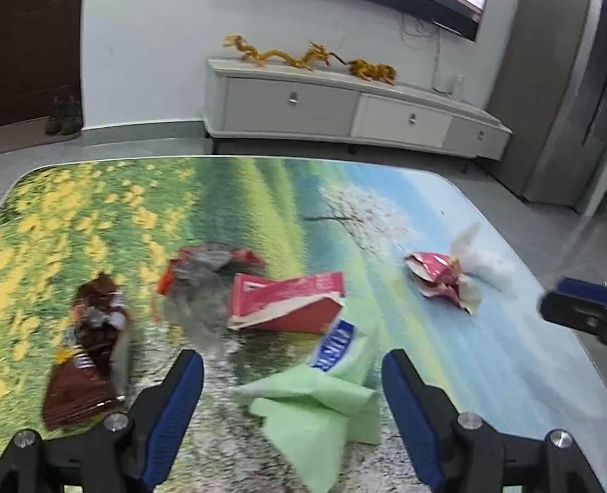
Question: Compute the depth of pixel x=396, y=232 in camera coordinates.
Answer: 0.3 meters

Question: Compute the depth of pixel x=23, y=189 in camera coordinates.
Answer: 0.3 meters

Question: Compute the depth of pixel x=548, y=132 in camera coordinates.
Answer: 1.6 meters

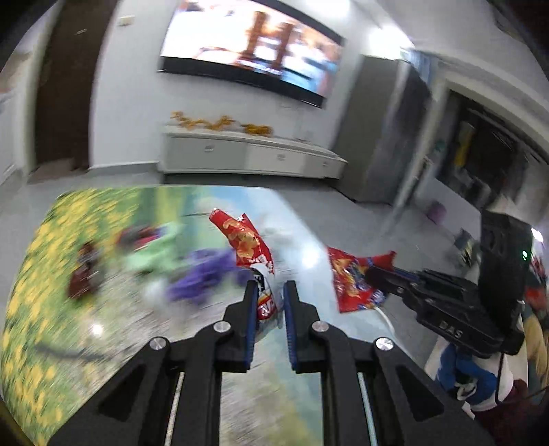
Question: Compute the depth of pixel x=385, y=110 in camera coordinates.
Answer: 1.6 meters

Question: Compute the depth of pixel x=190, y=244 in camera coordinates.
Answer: 0.3 meters

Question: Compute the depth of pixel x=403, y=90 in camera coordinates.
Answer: 1.5 meters

